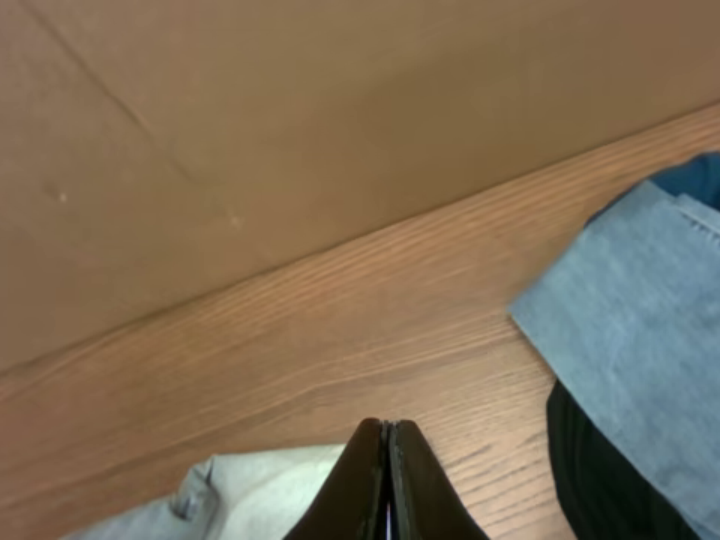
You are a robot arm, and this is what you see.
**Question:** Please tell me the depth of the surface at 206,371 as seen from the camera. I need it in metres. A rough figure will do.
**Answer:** Estimated at 0.55 m.

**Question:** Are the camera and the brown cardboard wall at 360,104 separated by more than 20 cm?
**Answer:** yes

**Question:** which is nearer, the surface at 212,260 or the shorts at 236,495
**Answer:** The shorts at 236,495 is closer.

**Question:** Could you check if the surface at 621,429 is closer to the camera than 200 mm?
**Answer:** no

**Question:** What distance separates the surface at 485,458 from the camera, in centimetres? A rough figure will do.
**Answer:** About 42 cm.

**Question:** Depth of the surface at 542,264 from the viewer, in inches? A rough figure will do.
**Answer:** Close to 19 in.

